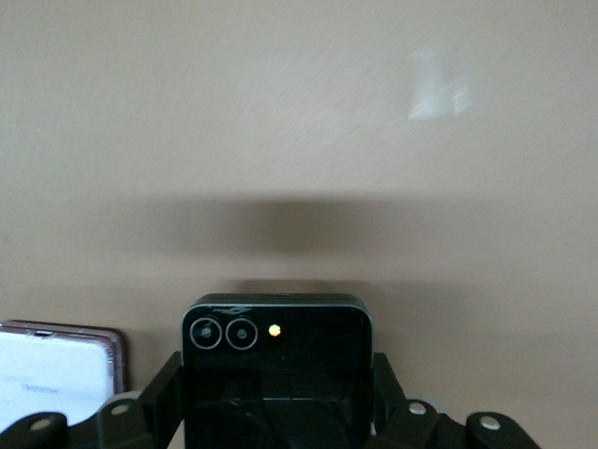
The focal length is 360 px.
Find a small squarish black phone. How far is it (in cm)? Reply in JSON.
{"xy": [277, 365], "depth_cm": 13.3}
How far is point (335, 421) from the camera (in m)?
0.133
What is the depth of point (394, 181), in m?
0.178
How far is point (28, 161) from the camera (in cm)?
18.6
